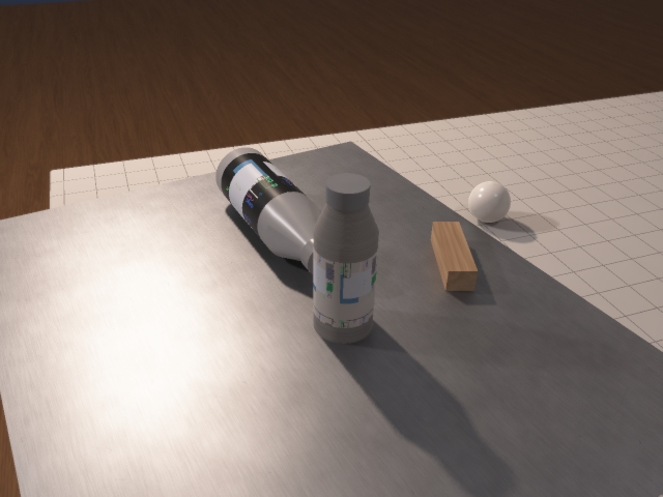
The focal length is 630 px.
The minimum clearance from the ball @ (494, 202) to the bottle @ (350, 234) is 6.9in.
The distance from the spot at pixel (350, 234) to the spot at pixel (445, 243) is 6.1in.
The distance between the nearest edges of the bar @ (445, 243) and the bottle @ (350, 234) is 2.9in.
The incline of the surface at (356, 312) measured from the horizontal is 90°.
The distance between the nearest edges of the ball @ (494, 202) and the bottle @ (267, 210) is 5.9in.
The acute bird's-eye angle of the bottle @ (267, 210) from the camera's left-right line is 61°.
